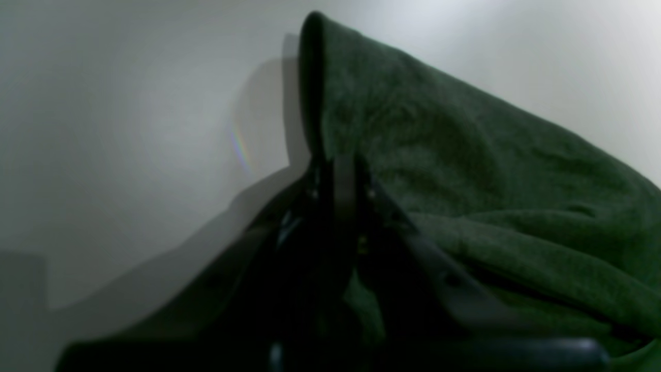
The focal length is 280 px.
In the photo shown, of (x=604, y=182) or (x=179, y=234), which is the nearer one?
(x=179, y=234)

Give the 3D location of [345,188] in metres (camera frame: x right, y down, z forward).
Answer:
(0.004, 0.000, 0.103)

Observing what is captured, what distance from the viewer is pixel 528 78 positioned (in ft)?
0.602

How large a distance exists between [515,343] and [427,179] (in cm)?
10.2

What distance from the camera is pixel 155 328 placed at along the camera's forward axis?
0.163 ft

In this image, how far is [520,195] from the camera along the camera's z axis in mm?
157

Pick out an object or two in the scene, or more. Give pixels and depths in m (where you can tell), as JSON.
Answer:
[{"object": "table", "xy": [128, 128]}, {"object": "t-shirt", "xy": [463, 155], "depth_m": 0.146}]

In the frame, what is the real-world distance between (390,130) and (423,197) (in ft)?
0.118

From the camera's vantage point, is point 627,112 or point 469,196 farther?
point 627,112

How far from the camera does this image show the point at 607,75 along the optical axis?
212 mm

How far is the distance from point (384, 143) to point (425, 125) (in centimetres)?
2.5

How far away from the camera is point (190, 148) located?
0.364 feet

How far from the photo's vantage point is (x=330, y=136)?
122 millimetres

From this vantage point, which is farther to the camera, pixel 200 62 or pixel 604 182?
pixel 604 182

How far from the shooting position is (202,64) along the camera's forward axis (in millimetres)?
116

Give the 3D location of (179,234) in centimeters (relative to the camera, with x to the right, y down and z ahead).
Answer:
(-5.9, 1.7, 10.7)

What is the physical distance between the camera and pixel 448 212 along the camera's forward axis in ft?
0.460

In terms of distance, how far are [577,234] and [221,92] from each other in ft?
0.644
